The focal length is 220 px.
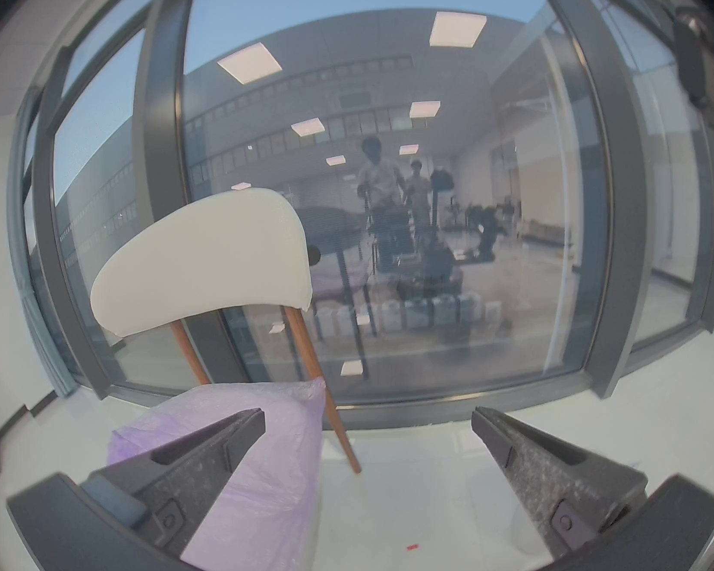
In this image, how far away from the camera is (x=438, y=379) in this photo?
28.89 inches

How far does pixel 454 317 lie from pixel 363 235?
380 millimetres

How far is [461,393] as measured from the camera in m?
0.736

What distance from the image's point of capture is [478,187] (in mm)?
560

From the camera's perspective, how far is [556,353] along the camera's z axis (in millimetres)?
658

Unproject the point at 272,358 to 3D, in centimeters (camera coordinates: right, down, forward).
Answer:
(-31.2, 26.3, 76.4)

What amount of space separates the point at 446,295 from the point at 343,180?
17.63 inches

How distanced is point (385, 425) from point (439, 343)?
37.9 cm

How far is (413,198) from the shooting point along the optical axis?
0.590m

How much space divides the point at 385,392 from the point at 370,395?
0.055 metres

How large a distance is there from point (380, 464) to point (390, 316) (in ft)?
1.624

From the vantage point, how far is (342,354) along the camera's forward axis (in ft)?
2.426

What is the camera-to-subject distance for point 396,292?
0.669 m

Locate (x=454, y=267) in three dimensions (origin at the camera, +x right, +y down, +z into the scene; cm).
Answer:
(29.0, -5.7, 63.4)

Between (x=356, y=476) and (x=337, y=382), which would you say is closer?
(x=356, y=476)

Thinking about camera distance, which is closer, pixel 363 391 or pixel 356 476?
pixel 356 476

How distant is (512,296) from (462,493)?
0.626 metres

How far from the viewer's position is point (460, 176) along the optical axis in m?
0.558

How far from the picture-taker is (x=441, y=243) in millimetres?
619

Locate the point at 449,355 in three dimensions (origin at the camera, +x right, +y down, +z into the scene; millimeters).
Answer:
(316, 235, 706)

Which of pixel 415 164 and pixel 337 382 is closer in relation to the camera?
pixel 415 164
